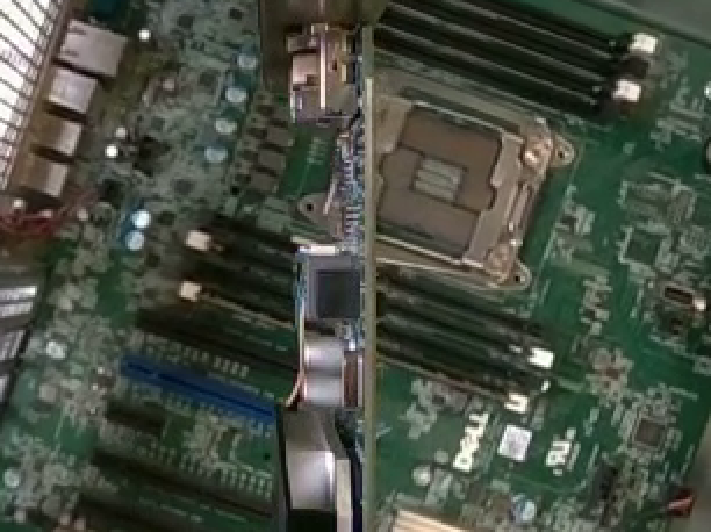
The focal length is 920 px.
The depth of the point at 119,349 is 38.0cm.
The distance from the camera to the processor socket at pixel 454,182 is 39.2cm.
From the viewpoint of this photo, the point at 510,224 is 39.2cm away.
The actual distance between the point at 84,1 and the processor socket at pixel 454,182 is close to 16.8cm.
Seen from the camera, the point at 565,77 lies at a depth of 39.4cm.
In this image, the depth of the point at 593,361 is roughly 39.9cm.
